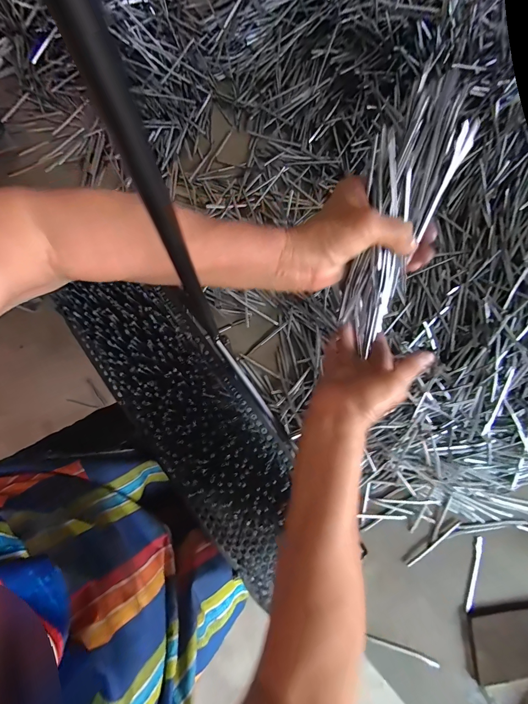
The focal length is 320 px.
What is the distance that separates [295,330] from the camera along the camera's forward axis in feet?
1.711

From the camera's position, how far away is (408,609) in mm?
444

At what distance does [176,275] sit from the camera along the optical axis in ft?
0.908

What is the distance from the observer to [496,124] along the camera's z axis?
485mm

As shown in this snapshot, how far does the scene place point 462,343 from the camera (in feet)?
1.606

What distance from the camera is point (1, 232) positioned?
0.224 meters

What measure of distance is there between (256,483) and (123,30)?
0.766m

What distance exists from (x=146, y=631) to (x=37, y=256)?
39.1 centimetres

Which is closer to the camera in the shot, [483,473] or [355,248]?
[355,248]

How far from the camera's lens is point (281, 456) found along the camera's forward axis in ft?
1.224

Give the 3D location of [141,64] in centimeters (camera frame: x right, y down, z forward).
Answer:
(-22.6, -53.2, 58.3)

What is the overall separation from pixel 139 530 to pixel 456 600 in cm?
45.7

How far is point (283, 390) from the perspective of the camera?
0.498 metres

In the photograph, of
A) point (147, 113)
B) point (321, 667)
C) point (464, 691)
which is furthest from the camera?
point (147, 113)

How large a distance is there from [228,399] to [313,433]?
12.9 centimetres

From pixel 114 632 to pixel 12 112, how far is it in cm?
81.9

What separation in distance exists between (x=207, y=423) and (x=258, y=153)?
508mm

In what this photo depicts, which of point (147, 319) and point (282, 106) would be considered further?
point (282, 106)

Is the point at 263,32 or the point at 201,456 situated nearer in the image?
the point at 201,456

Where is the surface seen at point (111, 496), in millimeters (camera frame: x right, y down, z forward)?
(-213, 203, 441)

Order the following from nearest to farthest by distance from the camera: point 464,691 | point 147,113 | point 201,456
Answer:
point 201,456, point 464,691, point 147,113

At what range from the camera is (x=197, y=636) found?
1.362 feet

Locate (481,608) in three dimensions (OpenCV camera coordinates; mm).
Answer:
(305, 360, 443)
